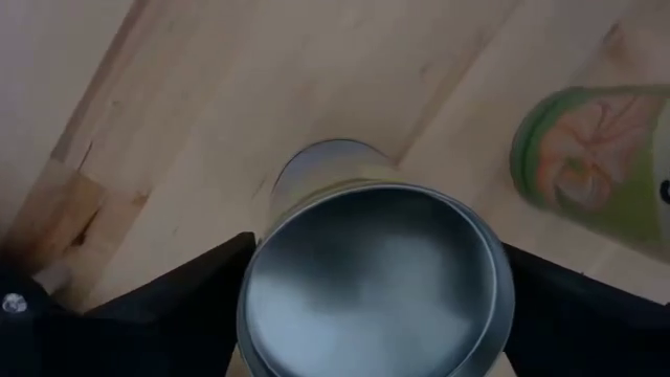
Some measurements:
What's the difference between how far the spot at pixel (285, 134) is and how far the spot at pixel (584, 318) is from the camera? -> ~9.8 centimeters
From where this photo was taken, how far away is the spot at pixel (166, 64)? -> ~14.9 centimeters
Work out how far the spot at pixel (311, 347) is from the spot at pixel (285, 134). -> ~10.3 centimeters
